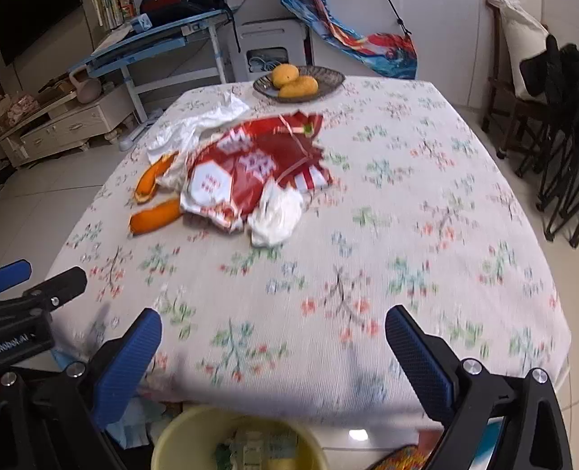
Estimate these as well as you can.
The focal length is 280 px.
[request] Depth of point column 285, row 103 from the viewer (cm)?
[reply] Around 38.2 centimetres.
[request] Estimate how far from the lens point column 320, row 357 is. Answer in cm.
[reply] Around 15.1 centimetres.
[request] From where this photo was taken, how far away is point column 299, row 104 (cm)?
[reply] Around 37.7 centimetres.
[request] When you look at this picture and think about how far things are from the camera, which would you say is nearer, point column 198, row 166 or point column 478, row 322?
[reply] Point column 478, row 322.
[request] how far apart point column 320, row 357 and point column 285, row 103
Answer in cm.
[reply] Around 35.6 centimetres.
[request] How far is point column 213, row 426 from where the picture was taken (cm)?
[reply] Around 33.8 centimetres.
[request] How far is point column 148, row 441 from me, looking through this camera (cm)?
[reply] Around 30.7 centimetres.
[request] Report the point-to-point distance between point column 148, row 441 and point column 213, row 426. Answer in cm.
[reply] Around 11.8 centimetres.
